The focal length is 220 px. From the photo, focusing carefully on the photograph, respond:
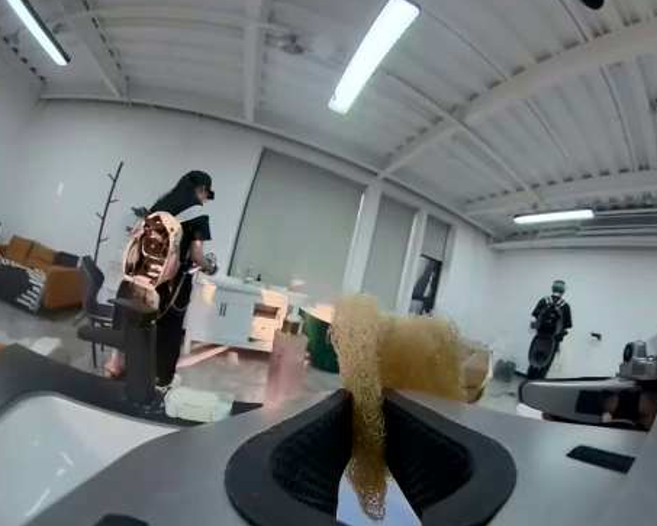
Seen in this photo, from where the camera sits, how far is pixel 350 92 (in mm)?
1588

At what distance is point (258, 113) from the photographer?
2508mm

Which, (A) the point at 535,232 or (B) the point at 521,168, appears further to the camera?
(A) the point at 535,232

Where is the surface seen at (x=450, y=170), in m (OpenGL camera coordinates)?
(1.660, 1.344, -2.695)

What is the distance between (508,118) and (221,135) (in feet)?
10.698

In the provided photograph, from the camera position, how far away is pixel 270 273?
111.30 inches

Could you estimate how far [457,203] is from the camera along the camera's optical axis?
133.08 inches

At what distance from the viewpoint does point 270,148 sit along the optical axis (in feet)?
9.214

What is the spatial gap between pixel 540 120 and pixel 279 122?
113.58 inches

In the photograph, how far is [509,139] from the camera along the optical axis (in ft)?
5.673

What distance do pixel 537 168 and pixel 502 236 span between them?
7.408 feet

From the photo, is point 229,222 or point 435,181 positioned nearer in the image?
point 229,222

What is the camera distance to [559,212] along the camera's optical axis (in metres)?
2.000

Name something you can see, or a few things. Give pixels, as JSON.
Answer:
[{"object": "tan mesh scrubber", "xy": [398, 347]}]

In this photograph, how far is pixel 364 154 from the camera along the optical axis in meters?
2.921

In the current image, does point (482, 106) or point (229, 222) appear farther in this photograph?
point (229, 222)

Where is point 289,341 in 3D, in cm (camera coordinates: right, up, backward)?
(-6.8, -13.0, -35.6)

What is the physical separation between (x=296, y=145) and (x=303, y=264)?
1656 millimetres
